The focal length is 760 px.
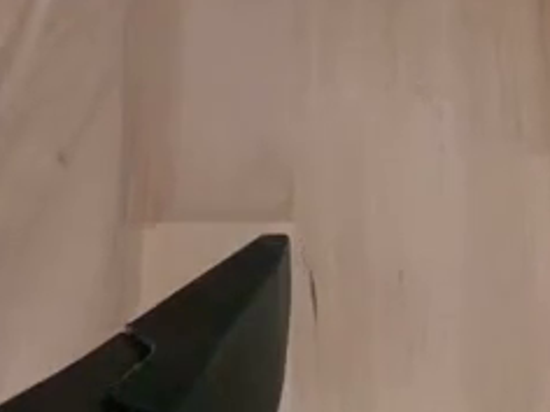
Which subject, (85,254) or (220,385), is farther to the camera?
(85,254)

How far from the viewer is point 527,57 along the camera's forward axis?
216mm

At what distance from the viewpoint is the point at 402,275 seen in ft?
0.694

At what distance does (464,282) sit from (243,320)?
143mm

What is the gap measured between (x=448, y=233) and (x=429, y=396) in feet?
0.147

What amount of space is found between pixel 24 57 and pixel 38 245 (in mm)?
50

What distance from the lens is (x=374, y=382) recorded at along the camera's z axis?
0.210m

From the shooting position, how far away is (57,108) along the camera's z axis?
21.0 cm

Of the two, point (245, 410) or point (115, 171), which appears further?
point (115, 171)

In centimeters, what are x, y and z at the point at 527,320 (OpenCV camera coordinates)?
(7.2, 3.3, 21.2)

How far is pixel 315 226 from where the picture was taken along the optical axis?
0.693 ft

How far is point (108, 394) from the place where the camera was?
66 millimetres

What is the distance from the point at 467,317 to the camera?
8.34 inches

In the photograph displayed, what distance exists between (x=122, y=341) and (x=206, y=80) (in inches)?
5.64

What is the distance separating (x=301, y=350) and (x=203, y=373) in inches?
5.60

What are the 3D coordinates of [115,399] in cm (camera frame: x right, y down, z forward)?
(-1.3, 1.5, 6.5)

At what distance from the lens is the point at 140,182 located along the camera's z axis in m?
0.210

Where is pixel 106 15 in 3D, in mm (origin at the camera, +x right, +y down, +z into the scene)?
(-46, -53, 212)

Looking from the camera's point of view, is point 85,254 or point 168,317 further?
point 85,254

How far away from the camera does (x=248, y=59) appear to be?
0.213 metres
